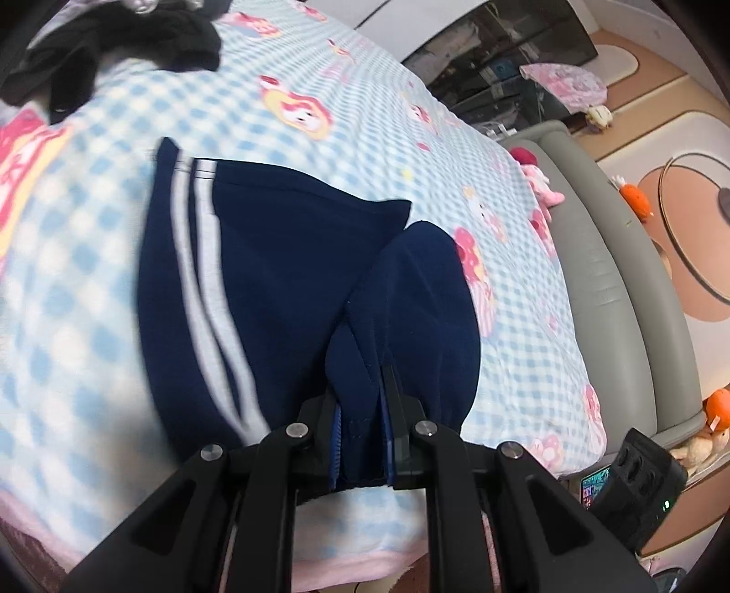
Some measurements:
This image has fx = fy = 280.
| the spot at pixel 208,244 z-depth | 14.2 cm |
| viewer distance to the blue-checked cartoon blanket @ 346,82 | 42.6 cm |
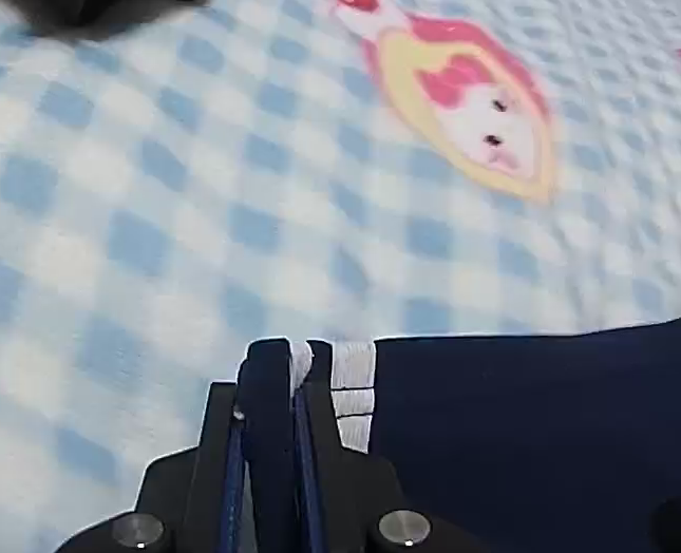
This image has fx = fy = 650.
| the shorts @ 551,410 z-depth | 18.7 cm |
| viewer distance to the blue-checked cartoon blanket @ 278,8 | 24.1 cm |
